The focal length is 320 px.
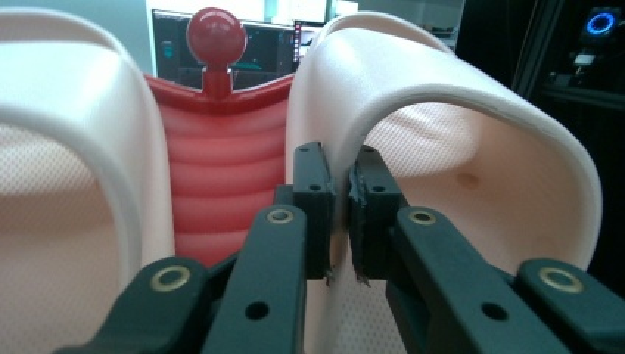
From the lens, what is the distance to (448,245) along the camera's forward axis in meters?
0.065

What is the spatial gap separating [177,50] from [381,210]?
1.383 m

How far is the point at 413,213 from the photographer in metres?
0.076

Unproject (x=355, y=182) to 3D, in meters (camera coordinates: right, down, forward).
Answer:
(0.012, 0.001, 0.092)

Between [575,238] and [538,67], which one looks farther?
[538,67]

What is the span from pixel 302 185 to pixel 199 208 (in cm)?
8.8

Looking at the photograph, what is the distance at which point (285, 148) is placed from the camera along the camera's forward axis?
0.188 m

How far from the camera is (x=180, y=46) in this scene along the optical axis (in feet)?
4.083

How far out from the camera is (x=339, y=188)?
98 millimetres

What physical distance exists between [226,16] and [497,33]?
1.309 meters

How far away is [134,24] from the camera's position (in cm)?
120.1

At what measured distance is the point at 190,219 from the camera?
151 millimetres

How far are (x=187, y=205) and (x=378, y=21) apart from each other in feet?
0.519

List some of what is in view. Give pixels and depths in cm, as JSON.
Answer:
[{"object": "red ribbed rack", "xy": [223, 183], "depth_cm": 16.6}]

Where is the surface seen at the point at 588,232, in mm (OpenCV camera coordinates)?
(96, 19, 111)

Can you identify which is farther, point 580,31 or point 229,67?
point 580,31

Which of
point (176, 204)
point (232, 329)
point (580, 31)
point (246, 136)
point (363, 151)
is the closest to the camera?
point (232, 329)

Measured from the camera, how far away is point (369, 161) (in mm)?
99
